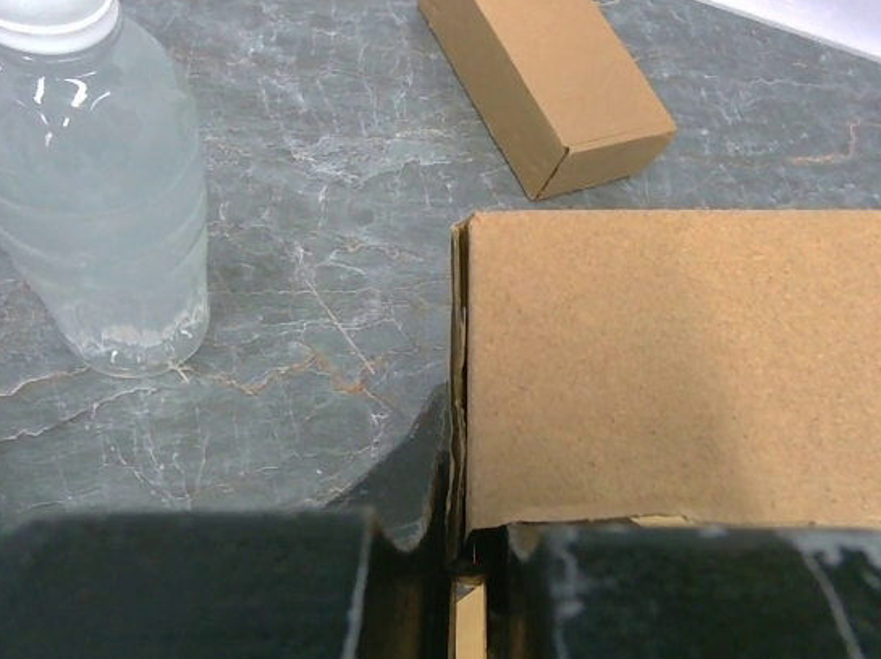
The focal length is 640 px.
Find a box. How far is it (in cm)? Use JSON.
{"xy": [574, 117], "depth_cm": 38.0}
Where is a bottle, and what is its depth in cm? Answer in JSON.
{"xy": [78, 154], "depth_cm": 16.1}
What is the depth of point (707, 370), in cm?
8.1
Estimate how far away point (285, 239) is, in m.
0.347
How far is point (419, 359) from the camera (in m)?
0.342
